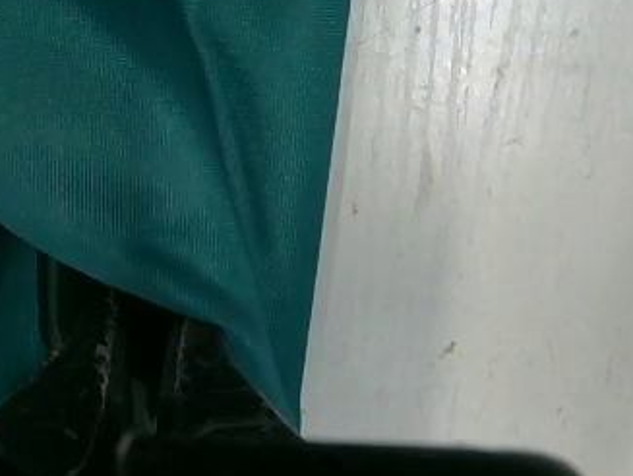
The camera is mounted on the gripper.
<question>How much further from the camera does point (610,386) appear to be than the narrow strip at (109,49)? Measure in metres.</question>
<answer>0.052 m</answer>
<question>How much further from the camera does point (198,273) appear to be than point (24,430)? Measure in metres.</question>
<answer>0.055 m</answer>
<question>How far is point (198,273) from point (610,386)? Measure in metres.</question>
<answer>0.099 m</answer>
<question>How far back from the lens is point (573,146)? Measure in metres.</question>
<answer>0.164 m</answer>
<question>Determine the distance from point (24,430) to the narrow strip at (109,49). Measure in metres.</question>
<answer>0.071 m</answer>
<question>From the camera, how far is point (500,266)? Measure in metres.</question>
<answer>0.168 m</answer>
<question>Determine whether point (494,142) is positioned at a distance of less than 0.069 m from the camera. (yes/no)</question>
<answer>no</answer>
